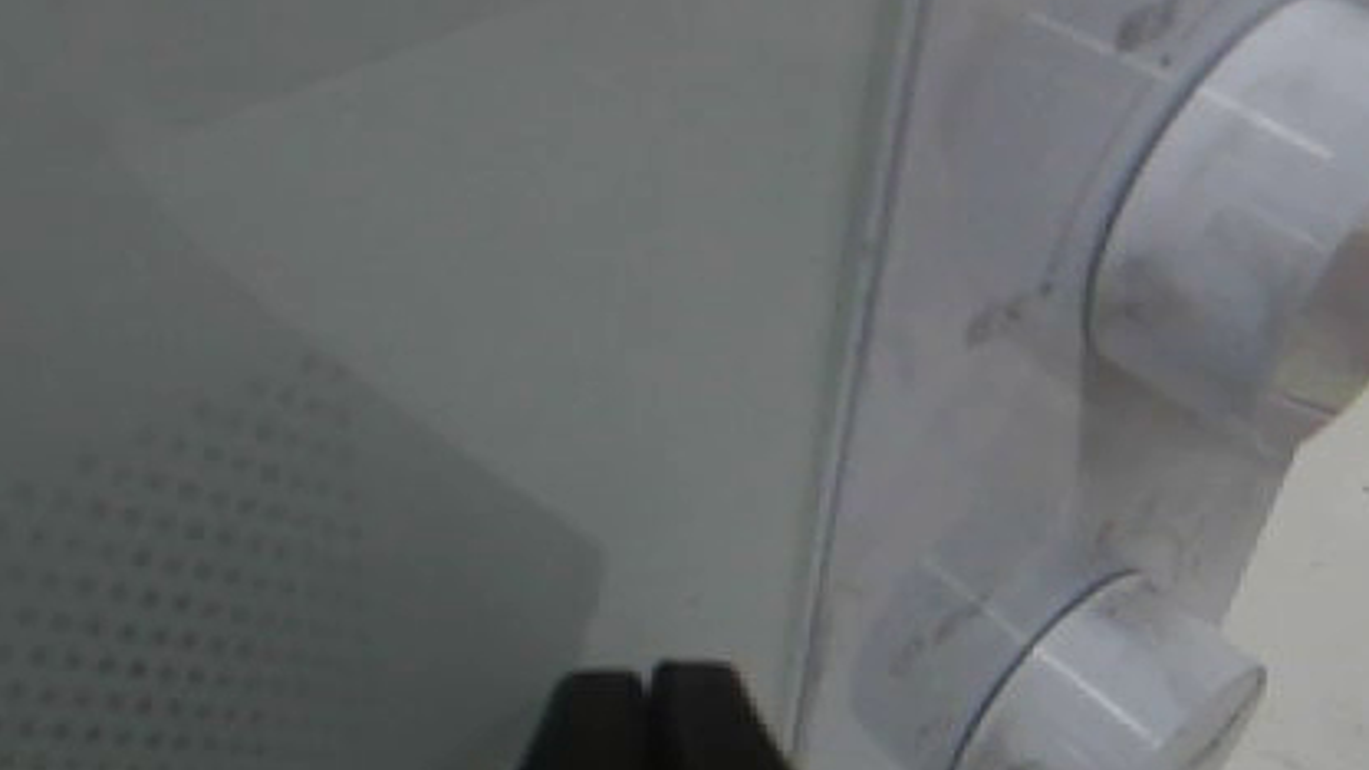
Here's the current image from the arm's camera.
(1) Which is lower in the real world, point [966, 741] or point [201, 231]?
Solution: point [966, 741]
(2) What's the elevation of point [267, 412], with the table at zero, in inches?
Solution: 8.5
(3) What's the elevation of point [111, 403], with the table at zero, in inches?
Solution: 8.6
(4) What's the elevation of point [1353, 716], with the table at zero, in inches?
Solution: 0.0
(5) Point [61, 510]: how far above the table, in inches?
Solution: 8.4
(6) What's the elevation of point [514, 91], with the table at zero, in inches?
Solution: 9.1
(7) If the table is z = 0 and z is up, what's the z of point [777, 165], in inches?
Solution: 8.5
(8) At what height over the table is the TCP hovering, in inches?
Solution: 7.0
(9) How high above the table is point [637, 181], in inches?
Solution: 8.7
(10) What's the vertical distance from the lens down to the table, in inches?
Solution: 11.0
